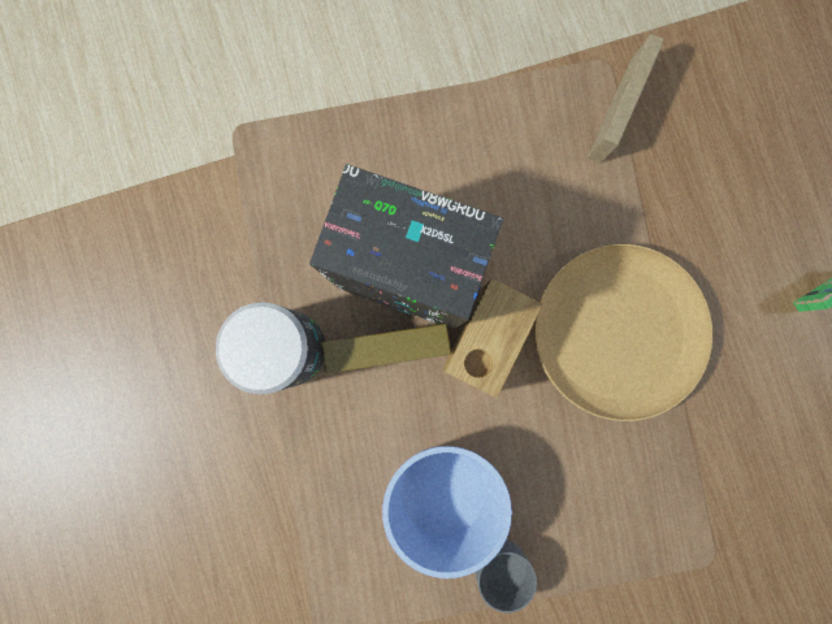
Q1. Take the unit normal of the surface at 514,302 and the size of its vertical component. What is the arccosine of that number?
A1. About 0 degrees.

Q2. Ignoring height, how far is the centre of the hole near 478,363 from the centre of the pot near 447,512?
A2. About 13 centimeters.

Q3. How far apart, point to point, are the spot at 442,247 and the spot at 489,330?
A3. About 13 centimeters.

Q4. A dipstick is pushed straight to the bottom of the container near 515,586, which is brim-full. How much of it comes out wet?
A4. About 4 centimeters.

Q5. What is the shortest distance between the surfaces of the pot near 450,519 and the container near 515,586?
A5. About 1 centimeter.

